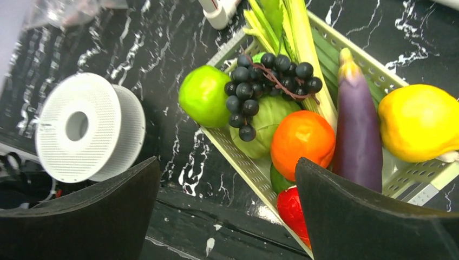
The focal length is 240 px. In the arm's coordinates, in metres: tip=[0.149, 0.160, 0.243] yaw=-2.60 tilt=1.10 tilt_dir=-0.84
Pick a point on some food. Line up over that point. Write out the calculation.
Food: at (358, 162)
Where the gripper would land: (271, 170)
Gap right in the picture ≈ 0.097 m
Gap up in the picture ≈ 0.005 m
Picture right, in the arm's axes = (cos(yaw), sin(yaw)) = (cos(-2.60), sin(-2.60)) = (-0.857, -0.516)
Picture up, in the arm's axes = (-sin(yaw), cos(yaw)) = (0.516, -0.857)
Move = gap right × picture right + gap up × picture up = 0.097 × (-0.857, -0.516) + 0.005 × (0.516, -0.857) = (-0.081, -0.054) m
Goal = tip + move = (0.149, 0.160) + (-0.081, -0.054) = (0.068, 0.106) m
Length of the move = √((-0.081)² + (-0.054)²) = 0.097 m
Lined up to begin with (within 0.02 m)? 0.097 ≥ 0.02, so no
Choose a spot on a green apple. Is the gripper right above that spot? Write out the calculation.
Green apple: at (203, 97)
Where the gripper would land: (271, 170)
Gap right in the picture ≈ -0.063 m
Gap up in the picture ≈ 0.083 m
Picture right, in the arm's axes = (cos(yaw), sin(yaw)) = (cos(-2.60), sin(-2.60)) = (-0.857, -0.516)
Picture up, in the arm's axes = (-sin(yaw), cos(yaw)) = (0.516, -0.857)
Move = gap right × picture right + gap up × picture up = -0.063 × (-0.857, -0.516) + 0.083 × (0.516, -0.857) = (0.097, -0.039) m
Goal = tip + move = (0.149, 0.160) + (0.097, -0.039) = (0.246, 0.121) m
Length of the move = √(0.097² + (-0.039)²) = 0.105 m
Lined up (within 0.02 m)? 0.105 ≥ 0.02, so no
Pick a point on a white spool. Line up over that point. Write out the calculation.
White spool: at (90, 132)
Where the gripper would land: (271, 170)
Gap right in the picture ≈ -0.306 m
Gap up in the picture ≈ 0.067 m
Picture right, in the arm's axes = (cos(yaw), sin(yaw)) = (cos(-2.60), sin(-2.60)) = (-0.857, -0.516)
Picture up, in the arm's axes = (-sin(yaw), cos(yaw)) = (0.516, -0.857)
Move = gap right × picture right + gap up × picture up = -0.306 × (-0.857, -0.516) + 0.067 × (0.516, -0.857) = (0.297, 0.100) m
Goal = tip + move = (0.149, 0.160) + (0.297, 0.100) = (0.446, 0.260) m
Length of the move = √(0.297² + 0.100²) = 0.313 m
Lined up to begin with (within 0.02 m)? 0.313 ≥ 0.02, so no
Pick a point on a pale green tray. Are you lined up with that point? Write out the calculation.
Pale green tray: at (431, 174)
Where the gripper would land: (271, 170)
Gap right in the picture ≈ 0.174 m
Gap up in the picture ≈ -0.008 m
Picture right, in the arm's axes = (cos(yaw), sin(yaw)) = (cos(-2.60), sin(-2.60)) = (-0.857, -0.516)
Picture up, in the arm's axes = (-sin(yaw), cos(yaw)) = (0.516, -0.857)
Move = gap right × picture right + gap up × picture up = 0.174 × (-0.857, -0.516) + (-0.008) × (0.516, -0.857) = (-0.153, -0.083) m
Goal = tip + move = (0.149, 0.160) + (-0.153, -0.083) = (-0.004, 0.077) m
Length of the move = √((-0.153)² + (-0.083)²) = 0.174 m
Lined up (within 0.02 m)? 0.174 ≥ 0.02, so no
